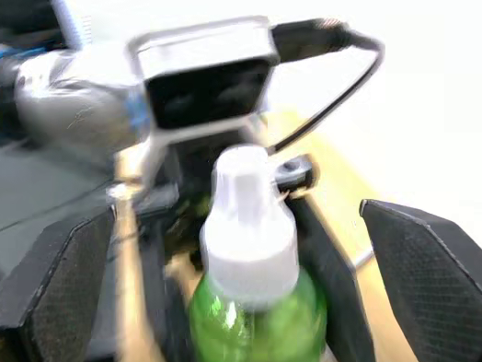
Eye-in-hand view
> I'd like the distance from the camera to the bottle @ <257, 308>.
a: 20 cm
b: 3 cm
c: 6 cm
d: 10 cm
d
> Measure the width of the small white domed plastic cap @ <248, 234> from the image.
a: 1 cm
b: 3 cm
b
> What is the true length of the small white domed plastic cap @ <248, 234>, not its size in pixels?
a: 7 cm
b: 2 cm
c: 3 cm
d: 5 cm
d
